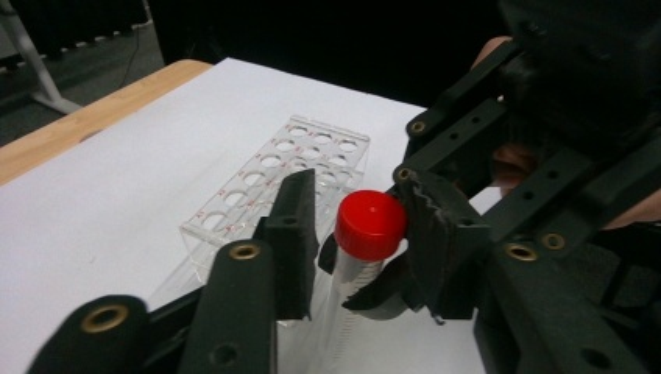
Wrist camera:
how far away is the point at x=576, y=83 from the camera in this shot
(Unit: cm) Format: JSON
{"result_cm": 11.8}

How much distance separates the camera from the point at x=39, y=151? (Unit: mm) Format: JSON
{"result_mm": 399}

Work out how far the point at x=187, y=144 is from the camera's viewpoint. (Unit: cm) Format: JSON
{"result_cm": 39.6}

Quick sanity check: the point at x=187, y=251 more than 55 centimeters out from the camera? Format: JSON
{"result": false}

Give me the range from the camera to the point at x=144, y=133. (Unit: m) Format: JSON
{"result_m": 0.407}

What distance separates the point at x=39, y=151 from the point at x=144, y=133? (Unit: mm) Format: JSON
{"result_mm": 123}

